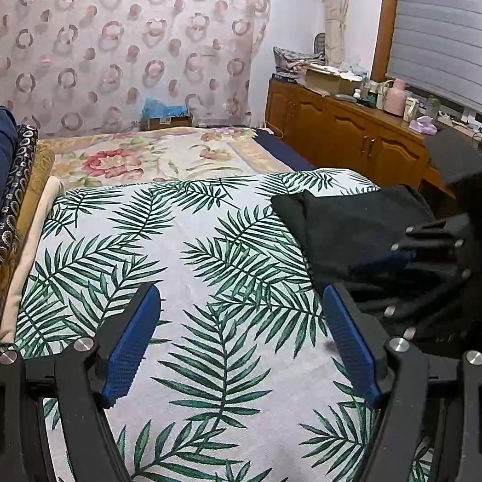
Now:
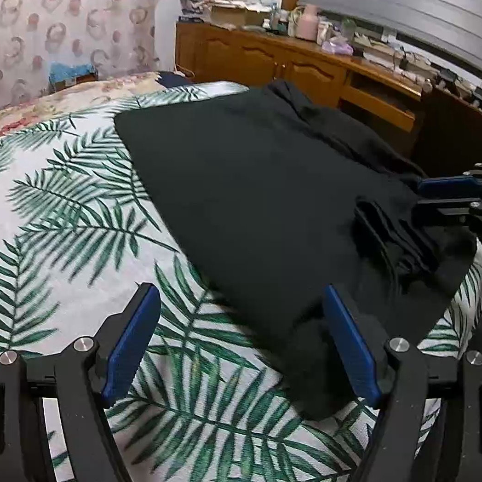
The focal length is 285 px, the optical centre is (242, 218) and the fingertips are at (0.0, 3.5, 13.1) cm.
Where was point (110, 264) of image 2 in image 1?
[307, 341]
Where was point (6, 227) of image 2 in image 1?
[193, 292]
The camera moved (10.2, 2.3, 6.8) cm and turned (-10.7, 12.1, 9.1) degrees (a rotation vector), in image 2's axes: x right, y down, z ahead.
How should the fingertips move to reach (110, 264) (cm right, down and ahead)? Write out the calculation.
In image 1: (307, 341)
Lens distortion: too large to triangulate
Depth by eye ≈ 16.5 cm
Right of the camera ≈ -8.3 cm
Down from the camera ≈ 2.9 cm
Offset = (right, down, depth) - fingertips = (-8.3, 2.9, 16.5) - (0.0, 3.5, 13.1) = (-8.3, -0.6, 3.4) cm
Between the fingers? no
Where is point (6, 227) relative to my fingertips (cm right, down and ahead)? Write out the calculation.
In image 1: (193, 292)
Lens distortion: too large to triangulate
Depth by eye ≈ 17.0 cm
Right of the camera ≈ -18.9 cm
Down from the camera ≈ 0.8 cm
Offset = (right, down, depth) - fingertips = (-18.9, 0.8, 17.0) - (0.0, 3.5, 13.1) = (-18.9, -2.7, 3.9) cm
Between the fingers? no
